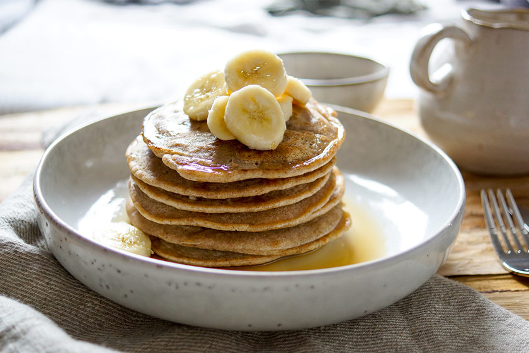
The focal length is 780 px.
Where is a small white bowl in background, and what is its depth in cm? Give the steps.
Position in the image: (339, 78)
Edges: (278, 54), (383, 91)
Size in the image = sqrt((383 - 278)^2 + (91 - 54)^2) = 111 px
True size: about 9.1 cm
Distance from the camera = focal length * true size / size in the image = 780 * 9.1 / 111 = 63.9 cm
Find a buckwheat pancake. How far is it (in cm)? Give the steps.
Position in the image: (240, 238)
Edges: (132, 223), (332, 229)
Size in the image = sqrt((332 - 132)^2 + (229 - 223)^2) = 200 px
True size: about 10.6 cm
Distance from the camera = focal length * true size / size in the image = 780 * 10.6 / 200 = 41.3 cm
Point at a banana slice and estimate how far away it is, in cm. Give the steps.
Position in the image: (255, 118)
Edges: (237, 91), (275, 148)
Size in the image = sqrt((275 - 237)^2 + (148 - 91)^2) = 69 px
True size: about 3.5 cm
Distance from the camera = focal length * true size / size in the image = 780 * 3.5 / 69 = 39.6 cm
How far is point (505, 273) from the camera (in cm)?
42.8
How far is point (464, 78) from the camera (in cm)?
53.0
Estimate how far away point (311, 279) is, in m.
0.34
